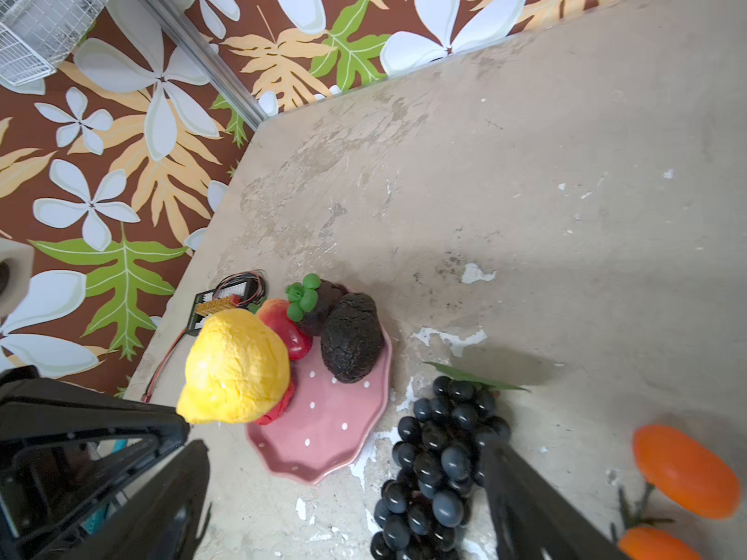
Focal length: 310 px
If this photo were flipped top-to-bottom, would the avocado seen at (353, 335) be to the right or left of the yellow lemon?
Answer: right
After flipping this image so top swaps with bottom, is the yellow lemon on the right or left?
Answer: left
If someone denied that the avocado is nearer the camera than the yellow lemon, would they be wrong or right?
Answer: right
